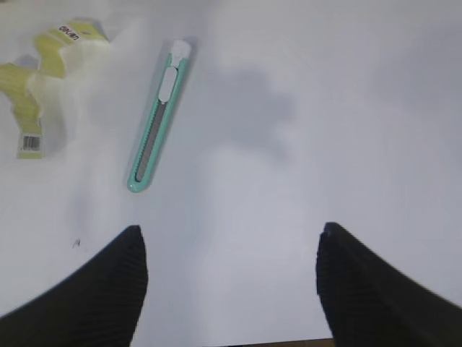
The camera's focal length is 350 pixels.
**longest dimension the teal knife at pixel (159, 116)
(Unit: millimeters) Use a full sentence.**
Along its longest axis, the teal knife at pixel (159, 116) measures 126 mm.

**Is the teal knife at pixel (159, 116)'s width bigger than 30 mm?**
Nope.

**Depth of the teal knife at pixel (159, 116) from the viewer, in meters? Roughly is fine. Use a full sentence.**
The range from the camera to the teal knife at pixel (159, 116) is 0.28 m.

